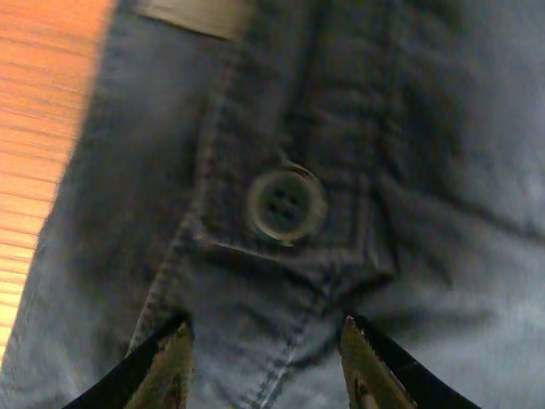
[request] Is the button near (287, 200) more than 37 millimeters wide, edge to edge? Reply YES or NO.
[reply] NO
